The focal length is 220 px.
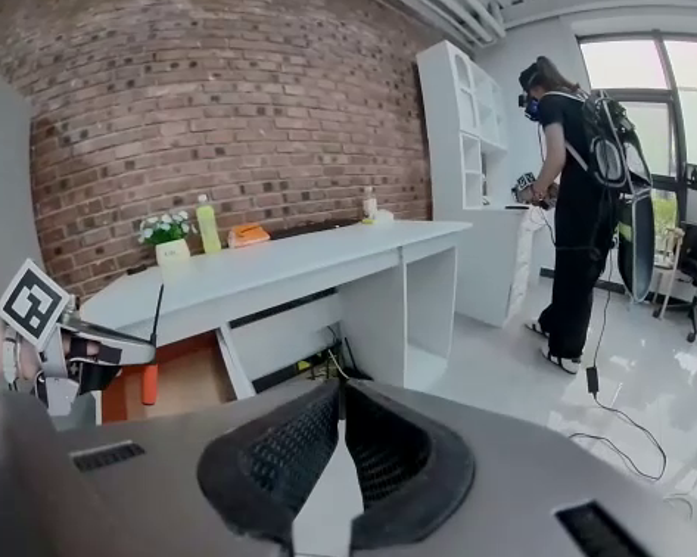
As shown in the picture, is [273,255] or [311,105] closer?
[273,255]

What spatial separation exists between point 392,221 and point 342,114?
648mm

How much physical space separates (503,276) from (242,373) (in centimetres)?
141.3

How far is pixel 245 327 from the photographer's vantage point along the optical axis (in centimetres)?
83.8

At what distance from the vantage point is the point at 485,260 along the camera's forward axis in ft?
4.172

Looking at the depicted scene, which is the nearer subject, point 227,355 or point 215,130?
point 227,355

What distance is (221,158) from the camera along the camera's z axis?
30.31 inches

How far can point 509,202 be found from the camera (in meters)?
1.836

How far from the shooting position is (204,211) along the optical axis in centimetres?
71.3

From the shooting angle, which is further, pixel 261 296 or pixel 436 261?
pixel 436 261

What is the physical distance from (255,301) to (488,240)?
1.337m

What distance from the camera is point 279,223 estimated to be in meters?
0.978

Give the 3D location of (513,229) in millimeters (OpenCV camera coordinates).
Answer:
(935, -275, 1081)

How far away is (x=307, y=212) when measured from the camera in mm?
1046

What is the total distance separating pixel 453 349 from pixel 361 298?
69.3 cm

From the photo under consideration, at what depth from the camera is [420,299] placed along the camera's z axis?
1.058m

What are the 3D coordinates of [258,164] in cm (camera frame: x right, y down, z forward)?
(-38.9, -49.5, 86.1)
